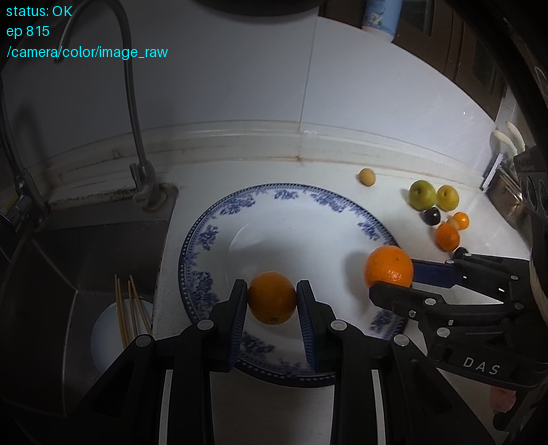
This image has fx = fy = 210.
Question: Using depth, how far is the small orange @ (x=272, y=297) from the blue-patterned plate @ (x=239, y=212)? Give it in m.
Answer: Around 0.126 metres

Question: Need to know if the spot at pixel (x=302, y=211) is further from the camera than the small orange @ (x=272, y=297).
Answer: Yes

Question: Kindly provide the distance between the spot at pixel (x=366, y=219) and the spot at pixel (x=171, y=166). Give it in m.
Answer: Around 0.288 metres

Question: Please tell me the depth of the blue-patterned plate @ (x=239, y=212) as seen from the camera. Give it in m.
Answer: Around 0.220 metres

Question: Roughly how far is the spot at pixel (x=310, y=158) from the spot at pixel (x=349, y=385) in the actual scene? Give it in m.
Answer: Around 0.336 metres

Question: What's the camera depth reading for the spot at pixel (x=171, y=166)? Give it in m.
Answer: Around 0.292 metres

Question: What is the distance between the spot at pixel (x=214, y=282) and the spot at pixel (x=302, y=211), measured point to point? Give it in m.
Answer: Around 0.126 metres

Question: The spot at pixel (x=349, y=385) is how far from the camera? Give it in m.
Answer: Around 0.047 metres

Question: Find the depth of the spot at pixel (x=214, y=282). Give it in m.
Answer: Around 0.162 metres

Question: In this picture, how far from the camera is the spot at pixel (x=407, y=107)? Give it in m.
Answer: Around 0.284 metres

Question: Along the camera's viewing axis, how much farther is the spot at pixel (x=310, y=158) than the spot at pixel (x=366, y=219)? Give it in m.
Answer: Around 0.106 metres

